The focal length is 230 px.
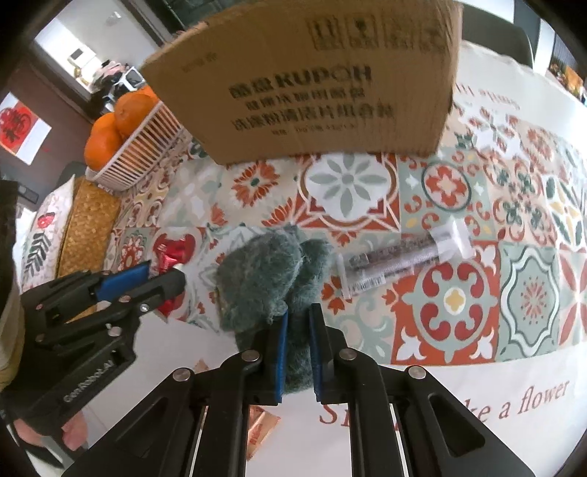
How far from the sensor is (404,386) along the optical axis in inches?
2.51

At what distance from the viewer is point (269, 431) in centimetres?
13.5

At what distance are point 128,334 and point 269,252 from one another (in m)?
0.084

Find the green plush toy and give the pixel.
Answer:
[272,279]

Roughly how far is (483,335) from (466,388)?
0.144ft

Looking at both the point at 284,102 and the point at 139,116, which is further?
the point at 139,116

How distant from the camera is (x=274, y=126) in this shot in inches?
6.72

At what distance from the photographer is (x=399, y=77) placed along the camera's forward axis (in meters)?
0.103

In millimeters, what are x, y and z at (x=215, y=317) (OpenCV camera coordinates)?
(-74, 58, 189)

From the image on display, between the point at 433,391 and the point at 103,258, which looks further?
the point at 103,258

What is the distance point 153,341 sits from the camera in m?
0.204

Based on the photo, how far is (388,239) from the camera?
6.54 inches

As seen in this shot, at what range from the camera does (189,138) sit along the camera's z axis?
0.954 feet

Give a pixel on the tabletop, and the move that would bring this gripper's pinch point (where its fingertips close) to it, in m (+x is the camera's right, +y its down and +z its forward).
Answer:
(477, 330), offset (0.137, 0.023, -0.005)

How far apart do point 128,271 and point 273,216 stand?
130mm

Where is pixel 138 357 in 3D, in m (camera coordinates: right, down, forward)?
(-0.194, 0.128, 0.205)

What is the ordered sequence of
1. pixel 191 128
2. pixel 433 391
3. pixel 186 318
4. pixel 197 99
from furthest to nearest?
pixel 186 318 → pixel 191 128 → pixel 197 99 → pixel 433 391

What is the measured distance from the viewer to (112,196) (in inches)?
11.51

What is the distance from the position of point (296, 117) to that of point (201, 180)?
148 mm
